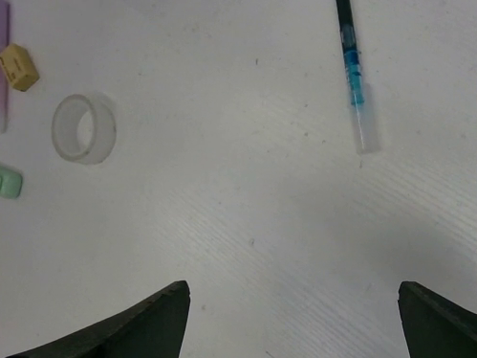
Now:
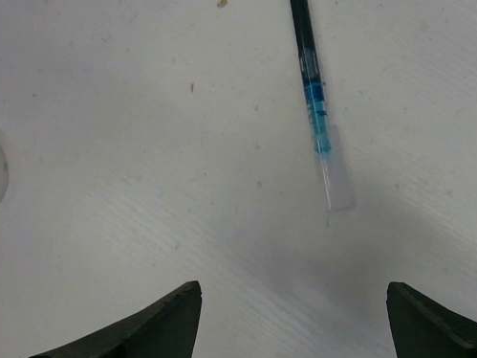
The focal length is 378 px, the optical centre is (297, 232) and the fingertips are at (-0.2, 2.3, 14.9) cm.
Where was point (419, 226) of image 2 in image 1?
[437, 165]
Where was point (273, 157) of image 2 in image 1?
[318, 112]
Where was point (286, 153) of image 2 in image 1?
[328, 108]
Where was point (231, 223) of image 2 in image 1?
[282, 167]
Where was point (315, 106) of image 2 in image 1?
[352, 68]
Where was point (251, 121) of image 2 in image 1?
[302, 85]
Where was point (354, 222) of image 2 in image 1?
[382, 163]
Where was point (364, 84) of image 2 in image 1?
[392, 51]
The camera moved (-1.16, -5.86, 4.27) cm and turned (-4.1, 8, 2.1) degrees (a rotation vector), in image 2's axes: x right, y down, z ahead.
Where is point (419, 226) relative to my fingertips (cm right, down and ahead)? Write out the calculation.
Same point in image 1: (437, 165)
Lens distortion: small
With the camera's turn undone = (437, 165) rotated by (4.1, -8, -2.1) degrees = (378, 136)
Disparity in y = 136 - 226 = -90 px
Pixels from centre = 136 - 232 = -96 px
Depth = (focal length * move down - pixels from centre * move ahead) / disparity = (378 * (-5.86) - (-96) * 4.27) / (-90) = (-2215.08 - (-409.92)) / (-90) = -1805.16 / (-90) = 20.1 cm
Right of the camera = (x - centre x) * depth / focal length = (419 - 297) * 20.1 / 378 = 6.5 cm
Down from the camera = (y - centre y) * depth / focal length = (226 - 232) * 20.1 / 378 = -0.3 cm
From the fingertips = (right, down, depth) - fingertips = (6.5, -0.3, 20.1) - (-0.2, 2.3, 14.9) = (6.7, -2.6, 5.2) cm
Between the fingers? no
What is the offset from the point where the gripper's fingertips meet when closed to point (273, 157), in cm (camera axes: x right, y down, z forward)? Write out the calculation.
Same point in image 1: (318, 112)
Lens distortion: small
With the camera's turn undone = (318, 112) rotated by (4.1, -8, -2.1) degrees = (260, 81)
Disparity in y = 81 - 157 = -76 px
Pixels from centre = 81 - 232 = -151 px
Depth = (focal length * move down - pixels from centre * move ahead) / disparity = (378 * (-5.86) - (-151) * 4.27) / (-76) = (-2215.08 - (-644.77)) / (-76) = -1570.31 / (-76) = 20.7 cm
Right of the camera = (x - centre x) * depth / focal length = (273 - 297) * 20.7 / 378 = -1.3 cm
Down from the camera = (y - centre y) * depth / focal length = (157 - 232) * 20.7 / 378 = -4.1 cm
From the fingertips = (right, down, depth) - fingertips = (-1.3, -4.1, 20.7) - (-0.2, 2.3, 14.9) = (-1.1, -6.4, 5.8) cm
Between the fingers? no
